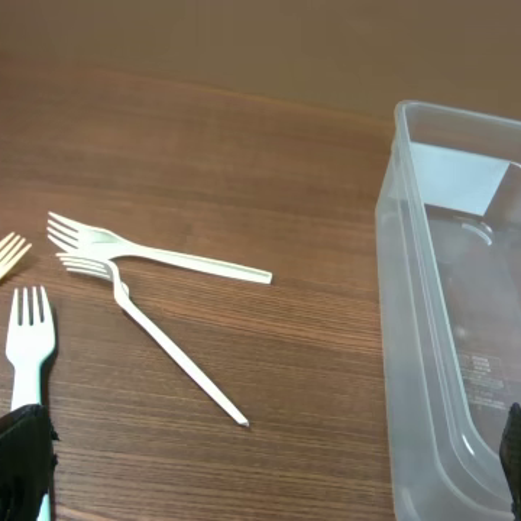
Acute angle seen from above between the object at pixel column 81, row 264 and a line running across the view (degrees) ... 36
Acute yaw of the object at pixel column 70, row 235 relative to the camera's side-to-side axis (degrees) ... 15
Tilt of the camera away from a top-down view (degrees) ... 49
